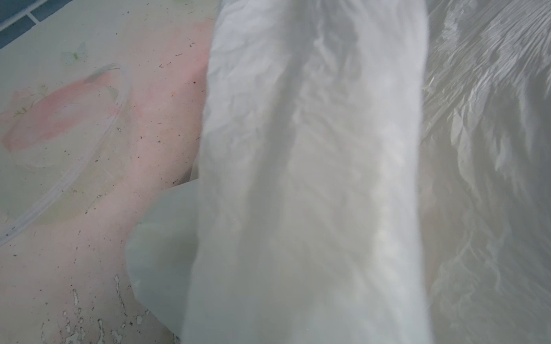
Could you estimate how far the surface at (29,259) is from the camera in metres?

0.266 m.

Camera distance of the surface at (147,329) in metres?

It's about 0.226 m away.

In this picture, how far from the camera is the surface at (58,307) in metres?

About 0.243 m.

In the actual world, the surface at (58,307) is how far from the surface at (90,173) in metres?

They're about 0.144 m apart.

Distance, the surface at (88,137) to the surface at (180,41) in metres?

Around 0.185 m, point to point.

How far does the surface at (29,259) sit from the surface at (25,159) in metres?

Approximately 0.129 m.

